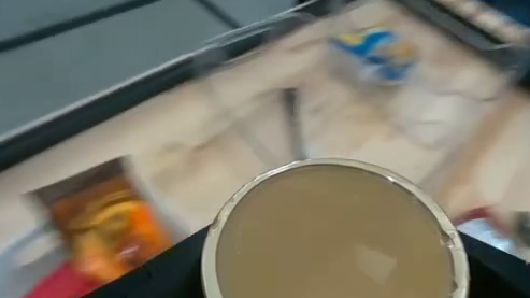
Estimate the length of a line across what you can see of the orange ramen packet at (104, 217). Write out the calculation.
True size ~ 6.3 cm
Edges: (65, 240), (140, 198)
Size in the image = sqrt((140 - 65)**2 + (240 - 198)**2) = 86 px
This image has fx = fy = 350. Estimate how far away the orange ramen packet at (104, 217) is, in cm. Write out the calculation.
Depth = focal length * true size / size in the image = 350 * 6.3 / 86 = 25.6 cm
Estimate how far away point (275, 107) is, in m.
0.48
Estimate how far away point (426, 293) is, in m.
0.07
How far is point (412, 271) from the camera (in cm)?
7.7
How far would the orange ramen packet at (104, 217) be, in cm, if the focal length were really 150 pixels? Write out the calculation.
Depth = focal length * true size / size in the image = 150 * 6.3 / 86 = 11.0 cm
